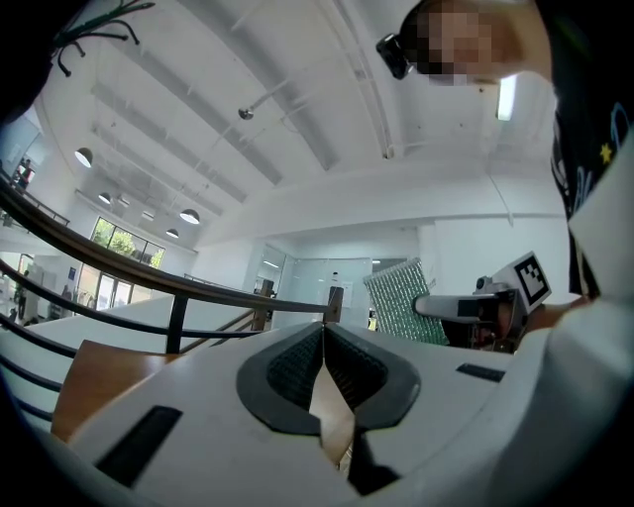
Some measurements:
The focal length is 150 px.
Depth to the spot at pixel <256, 279>, please. (Unit: centimetres)

378

Find the depth of the spot at pixel <233, 152>. (Unit: centimetres)

286

Can you tell how far the point at <400, 300> is from the camera? (Unit: centimetres)

17

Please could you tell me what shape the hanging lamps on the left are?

The hanging lamps have rounded, dome-like shades.

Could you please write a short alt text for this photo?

A wide-angle view past a gripper's dark jaws shows a person holding a second gripper in a bright, white, high-ceilinged room.

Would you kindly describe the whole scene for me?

This is a fisheye view of a bright indoor space with a white beamed ceiling, hanging lamps and a curved dark railing on the left. A gripper's dark jaws are in the foreground, and on the right a person in dark clothing, whose face is blurred out, holds another gripper with a black-and-white marker. Near that gripper's tip is a shiny, greenish textured sheet or cloth.

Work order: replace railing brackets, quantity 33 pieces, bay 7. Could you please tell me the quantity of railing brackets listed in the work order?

33 pieces

